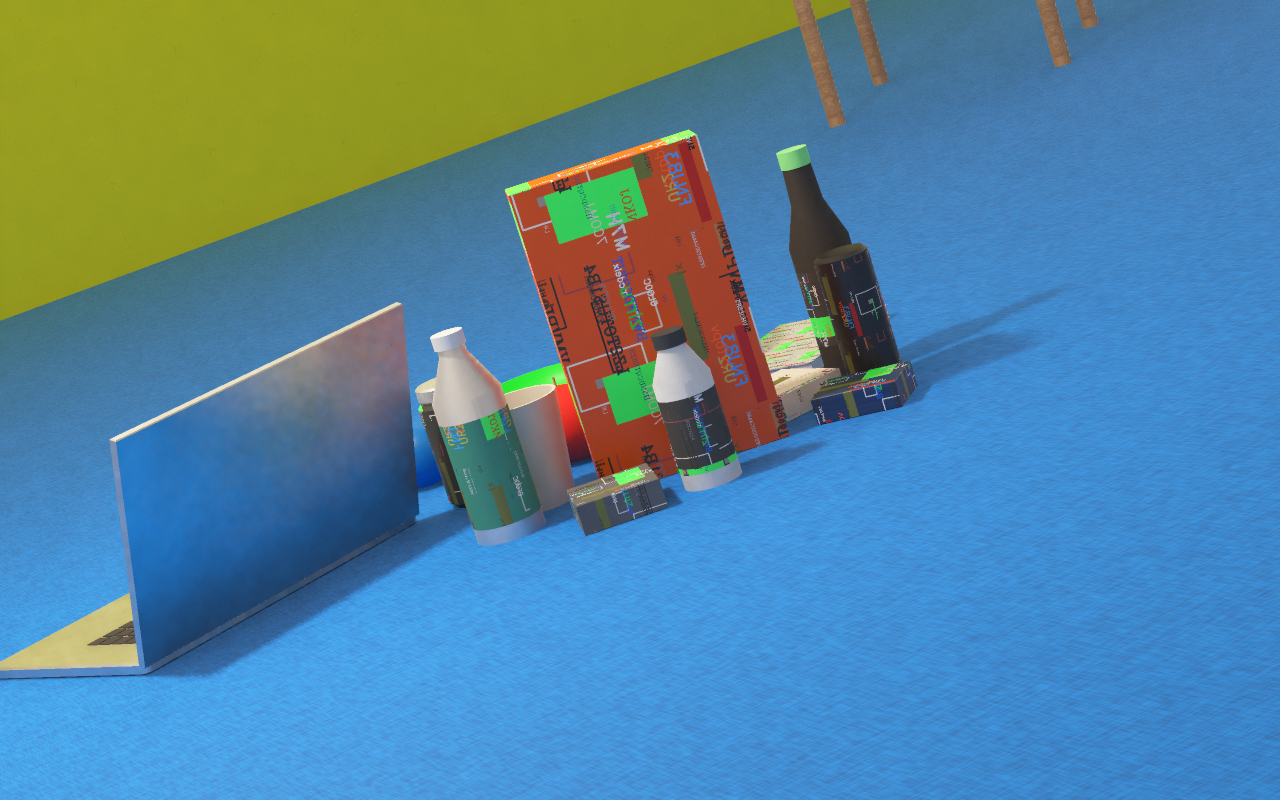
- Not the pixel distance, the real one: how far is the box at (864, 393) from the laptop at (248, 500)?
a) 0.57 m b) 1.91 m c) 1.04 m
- a)
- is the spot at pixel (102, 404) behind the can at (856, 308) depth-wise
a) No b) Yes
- b)
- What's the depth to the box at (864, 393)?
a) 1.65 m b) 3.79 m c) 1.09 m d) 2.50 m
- d)
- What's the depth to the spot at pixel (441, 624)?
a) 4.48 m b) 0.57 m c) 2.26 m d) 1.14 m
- c)
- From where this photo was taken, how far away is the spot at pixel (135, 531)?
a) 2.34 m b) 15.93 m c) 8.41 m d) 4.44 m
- a)
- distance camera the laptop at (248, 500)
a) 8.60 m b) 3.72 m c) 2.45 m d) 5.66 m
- c)
